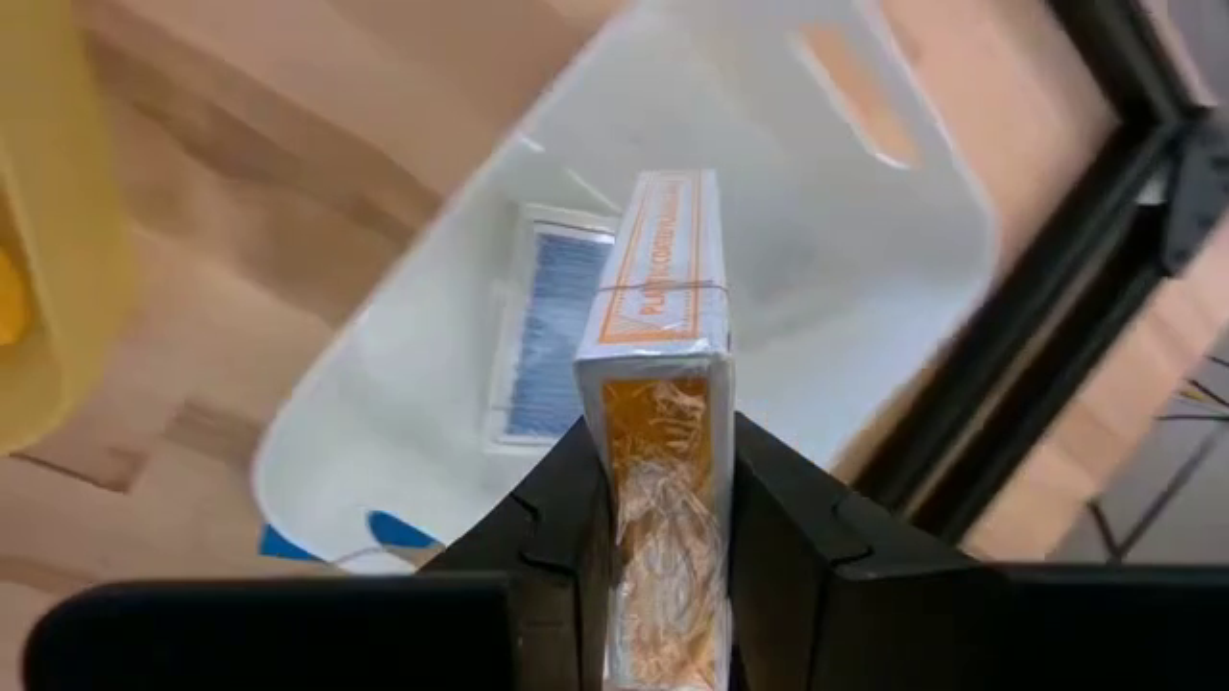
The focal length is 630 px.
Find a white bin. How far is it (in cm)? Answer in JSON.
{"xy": [843, 212], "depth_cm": 23.7}
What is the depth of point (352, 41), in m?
0.20
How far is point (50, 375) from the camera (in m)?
0.16
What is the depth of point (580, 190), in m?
0.23
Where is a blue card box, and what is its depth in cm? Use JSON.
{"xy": [548, 329], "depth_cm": 23.4}
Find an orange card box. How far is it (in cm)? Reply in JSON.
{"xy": [659, 329], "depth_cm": 8.1}
